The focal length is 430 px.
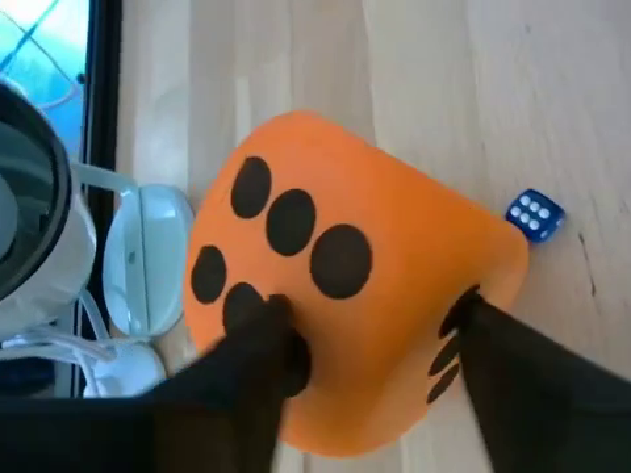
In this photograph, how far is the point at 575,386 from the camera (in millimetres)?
61

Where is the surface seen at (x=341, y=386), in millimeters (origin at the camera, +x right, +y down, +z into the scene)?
(6, 33, 94)

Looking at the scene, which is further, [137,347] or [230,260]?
[137,347]

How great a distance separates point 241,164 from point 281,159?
0.051 feet

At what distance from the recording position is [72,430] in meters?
0.037

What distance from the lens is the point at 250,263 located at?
0.359 ft

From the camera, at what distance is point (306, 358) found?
0.316 feet

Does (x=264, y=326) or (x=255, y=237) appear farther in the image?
(x=255, y=237)

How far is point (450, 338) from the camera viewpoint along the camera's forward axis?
0.103 metres

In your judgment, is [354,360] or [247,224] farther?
[247,224]

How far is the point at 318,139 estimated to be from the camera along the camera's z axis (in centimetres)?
10.0

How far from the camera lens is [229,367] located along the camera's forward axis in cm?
6.8

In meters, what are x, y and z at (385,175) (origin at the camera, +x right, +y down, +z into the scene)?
(0.015, -0.013, 0.091)

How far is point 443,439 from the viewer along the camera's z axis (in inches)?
6.10

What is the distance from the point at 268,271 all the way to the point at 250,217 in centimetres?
1.6

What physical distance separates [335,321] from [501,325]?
0.112 feet

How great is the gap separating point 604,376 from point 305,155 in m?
0.073

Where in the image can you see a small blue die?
[533,217]
